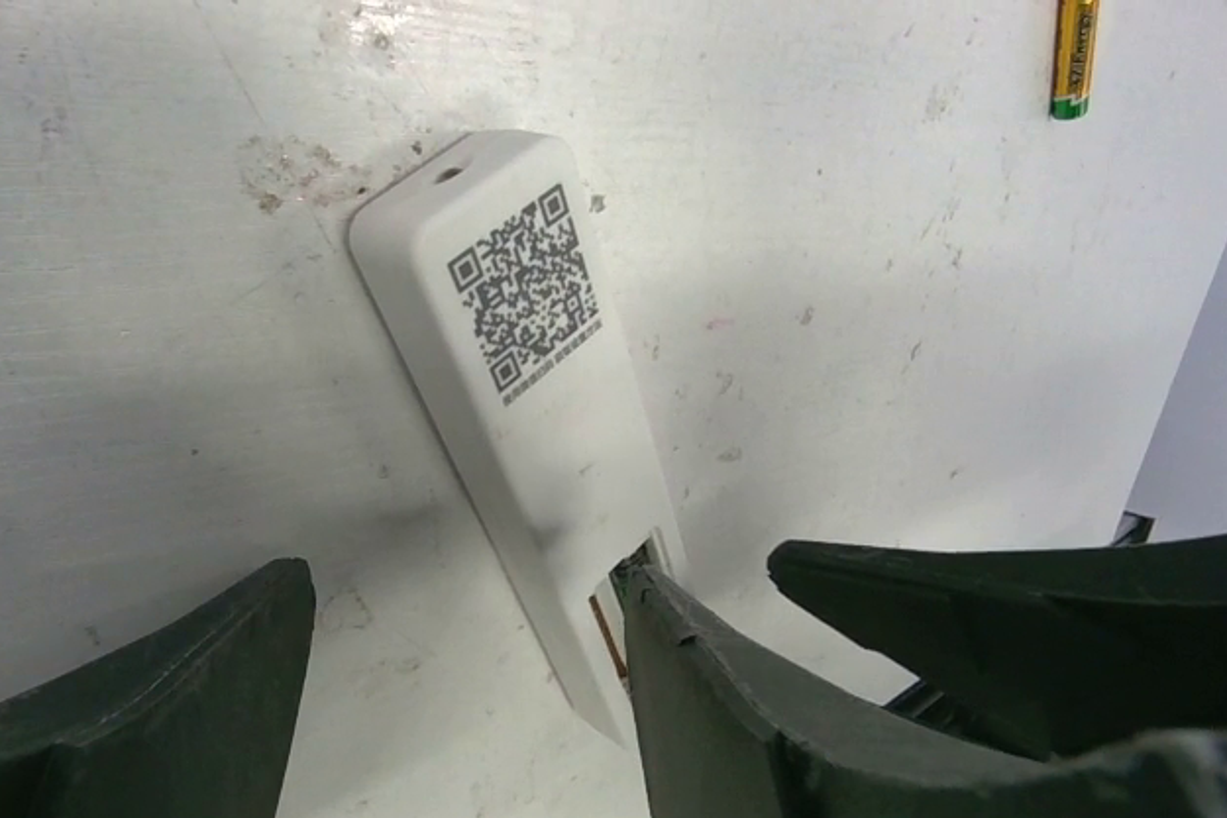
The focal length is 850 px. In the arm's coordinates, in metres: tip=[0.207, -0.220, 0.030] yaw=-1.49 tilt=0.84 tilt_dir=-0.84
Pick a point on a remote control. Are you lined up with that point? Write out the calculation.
Remote control: at (533, 393)
Where the gripper would land, going straight down: (392, 531)
Gap right in the image ≈ 0.017 m
Gap up in the image ≈ 0.031 m
Image right, in the arm's axes = (cos(yaw), sin(yaw)) = (cos(-1.49), sin(-1.49)) = (0.081, -0.997)
Image up, in the arm's axes = (-sin(yaw), cos(yaw)) = (0.997, 0.081)
Move = gap right * image right + gap up * image up = 0.017 * (0.081, -0.997) + 0.031 * (0.997, 0.081) = (0.032, -0.014) m
Goal = tip + move = (0.207, -0.220) + (0.032, -0.014) = (0.239, -0.234) m
Length of the move = sqrt(0.032^2 + (-0.014)^2) = 0.035 m
Lined up (within 0.02 m)? 0.035 >= 0.02, so no
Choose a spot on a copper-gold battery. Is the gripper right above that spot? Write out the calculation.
Copper-gold battery: at (1074, 55)
Where the gripper would land, going straight down: (392, 531)
Gap right in the image ≈ 0.270 m
Gap up in the image ≈ 0.092 m
Image right, in the arm's axes = (cos(yaw), sin(yaw)) = (cos(-1.49), sin(-1.49)) = (0.081, -0.997)
Image up, in the arm's axes = (-sin(yaw), cos(yaw)) = (0.997, 0.081)
Move = gap right * image right + gap up * image up = 0.270 * (0.081, -0.997) + 0.092 * (0.997, 0.081) = (0.114, -0.262) m
Goal = tip + move = (0.207, -0.220) + (0.114, -0.262) = (0.321, -0.482) m
Length of the move = sqrt(0.114^2 + (-0.262)^2) = 0.286 m
Lined up (within 0.02 m)? 0.286 >= 0.02, so no
